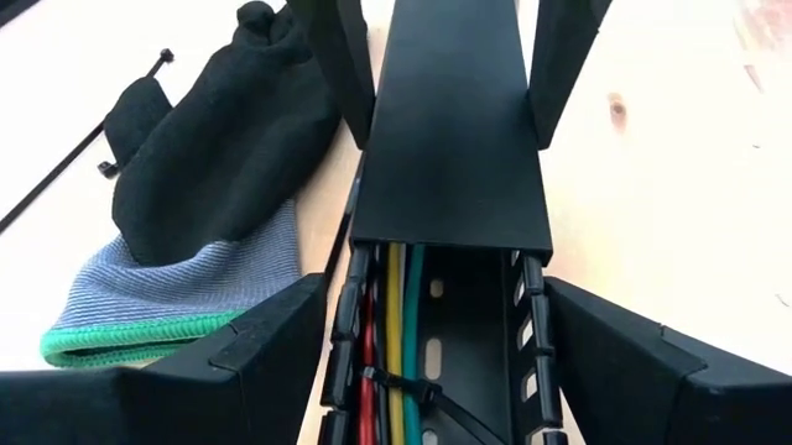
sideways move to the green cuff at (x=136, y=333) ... Left: 8.7 centimeters
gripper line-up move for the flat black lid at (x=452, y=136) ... Right: 0.5 centimeters, then up: 4.0 centimeters
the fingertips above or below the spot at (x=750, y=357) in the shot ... Above
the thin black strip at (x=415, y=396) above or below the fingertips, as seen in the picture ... Below
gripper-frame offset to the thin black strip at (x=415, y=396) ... Left: 0.6 centimeters, then down: 2.2 centimeters, then back: 1.3 centimeters
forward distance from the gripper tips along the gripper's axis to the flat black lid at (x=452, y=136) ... 2.4 centimeters
